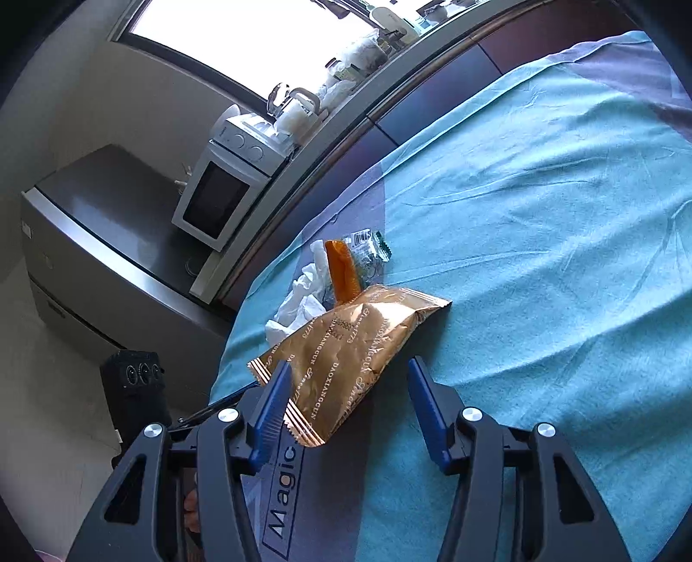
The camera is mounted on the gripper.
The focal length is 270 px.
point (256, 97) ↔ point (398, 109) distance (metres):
0.816
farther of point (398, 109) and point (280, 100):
point (280, 100)
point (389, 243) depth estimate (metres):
0.214
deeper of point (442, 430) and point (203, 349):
point (203, 349)
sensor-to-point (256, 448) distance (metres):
0.070
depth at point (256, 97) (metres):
0.873
